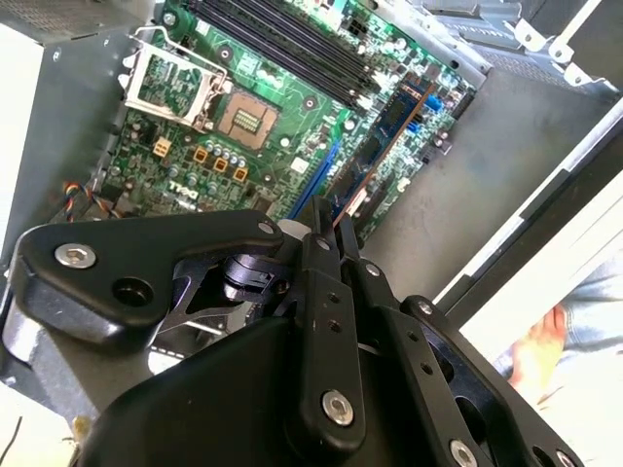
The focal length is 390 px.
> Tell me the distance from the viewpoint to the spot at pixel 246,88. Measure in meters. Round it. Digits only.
0.30
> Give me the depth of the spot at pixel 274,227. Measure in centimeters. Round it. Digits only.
12
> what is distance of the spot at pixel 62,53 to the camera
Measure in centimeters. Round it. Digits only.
17
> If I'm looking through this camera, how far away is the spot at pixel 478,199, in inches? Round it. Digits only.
11
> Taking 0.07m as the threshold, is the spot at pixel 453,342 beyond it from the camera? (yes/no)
Yes.
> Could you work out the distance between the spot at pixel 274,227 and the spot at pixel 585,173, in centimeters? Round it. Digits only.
18
